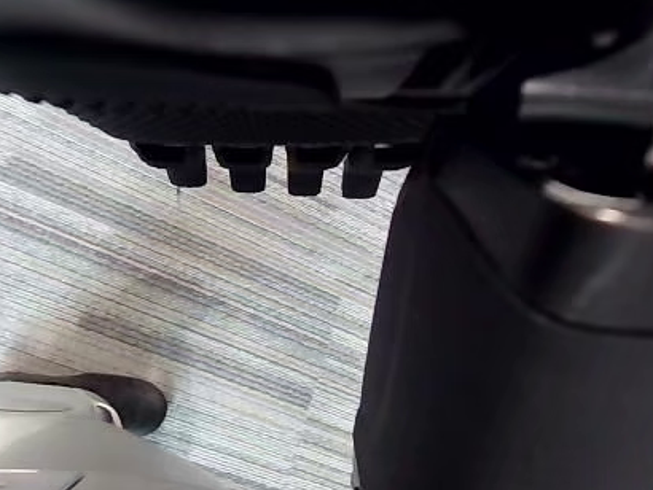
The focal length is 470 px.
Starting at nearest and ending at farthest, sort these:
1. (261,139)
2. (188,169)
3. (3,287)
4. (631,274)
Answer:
1. (631,274)
2. (261,139)
3. (188,169)
4. (3,287)

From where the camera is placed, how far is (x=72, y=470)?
0.496 ft

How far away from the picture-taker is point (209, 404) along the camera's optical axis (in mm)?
558

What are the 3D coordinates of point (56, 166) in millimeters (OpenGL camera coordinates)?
(-313, 91, -525)

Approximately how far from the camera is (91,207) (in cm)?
53.5

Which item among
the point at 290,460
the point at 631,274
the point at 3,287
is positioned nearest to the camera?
the point at 631,274

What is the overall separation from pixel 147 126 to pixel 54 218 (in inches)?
20.78

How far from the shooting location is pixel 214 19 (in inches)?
1.80

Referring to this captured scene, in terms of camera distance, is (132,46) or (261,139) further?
(261,139)

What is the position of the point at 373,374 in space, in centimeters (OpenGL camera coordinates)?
(0.6, -1.7, -6.3)

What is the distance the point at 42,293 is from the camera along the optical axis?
0.503 meters

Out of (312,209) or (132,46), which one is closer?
(132,46)

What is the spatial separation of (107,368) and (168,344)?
2.76 inches

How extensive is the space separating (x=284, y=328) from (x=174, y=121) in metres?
0.552

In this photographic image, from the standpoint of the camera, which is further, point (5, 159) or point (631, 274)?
point (5, 159)

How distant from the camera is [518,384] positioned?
0.146 ft

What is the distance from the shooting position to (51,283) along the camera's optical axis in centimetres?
50.8

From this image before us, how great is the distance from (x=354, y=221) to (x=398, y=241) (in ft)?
1.984

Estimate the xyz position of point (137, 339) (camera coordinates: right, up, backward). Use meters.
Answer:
(-0.220, -0.111, -0.536)

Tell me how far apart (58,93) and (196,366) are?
1.776 feet

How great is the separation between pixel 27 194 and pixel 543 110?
0.586m

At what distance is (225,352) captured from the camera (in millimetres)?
573

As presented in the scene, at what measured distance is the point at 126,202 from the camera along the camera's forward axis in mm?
550
